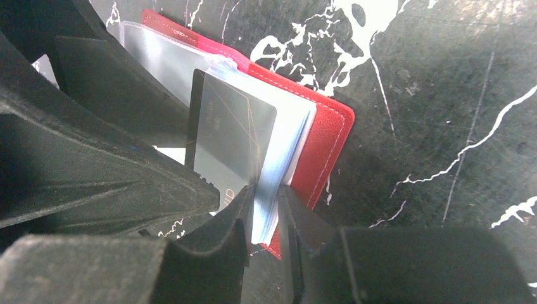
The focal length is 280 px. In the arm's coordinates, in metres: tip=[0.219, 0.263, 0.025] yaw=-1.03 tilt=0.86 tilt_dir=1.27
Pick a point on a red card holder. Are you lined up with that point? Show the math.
Red card holder: at (334, 117)
Spot straight below the gripper: (265, 189)
Error right in the picture ~ 0.033 m
Error up in the picture ~ 0.041 m
Picture right, in the arm's axes = (cos(yaw), sin(yaw)) = (cos(-1.03), sin(-1.03)) = (0.515, -0.857)
Picture up, in the arm's axes = (-sin(yaw), cos(yaw)) = (0.857, 0.515)
Move = error right * picture right + error up * picture up = 0.033 * (0.515, -0.857) + 0.041 * (0.857, 0.515) = (0.052, -0.007) m
Goal = tip + move = (0.219, 0.263) + (0.052, -0.007) = (0.271, 0.256) m
Length of the move = sqrt(0.052**2 + (-0.007)**2) = 0.052 m
Lined up (within 0.02 m)? 0.052 >= 0.02, so no
